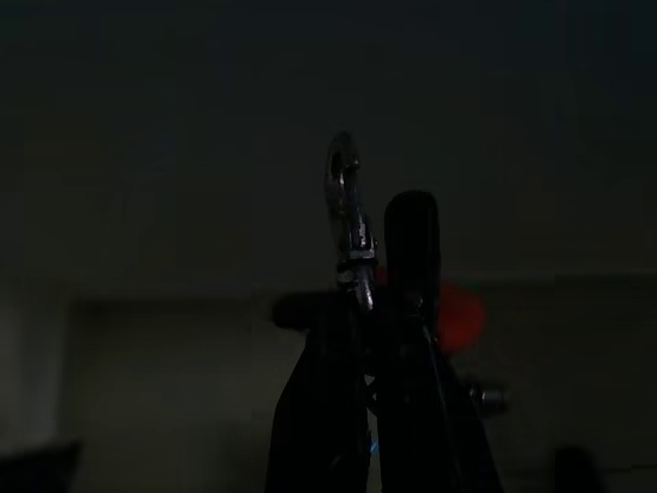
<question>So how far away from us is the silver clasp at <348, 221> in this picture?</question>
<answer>Maybe 4.6 in.</answer>
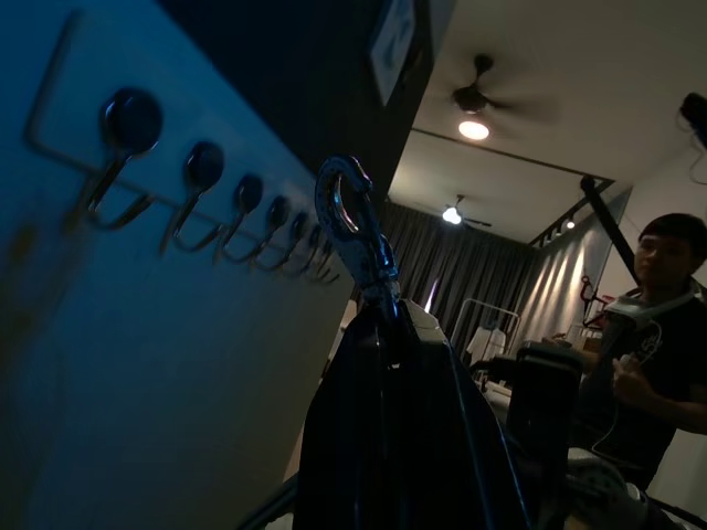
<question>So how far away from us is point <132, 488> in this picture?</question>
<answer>Maybe 5.1 in.</answer>
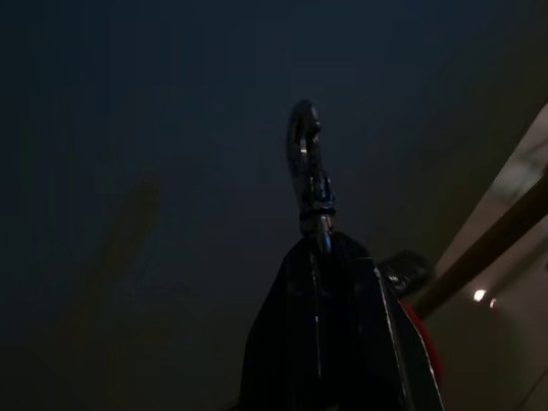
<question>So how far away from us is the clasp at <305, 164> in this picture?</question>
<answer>Maybe 4.4 in.</answer>
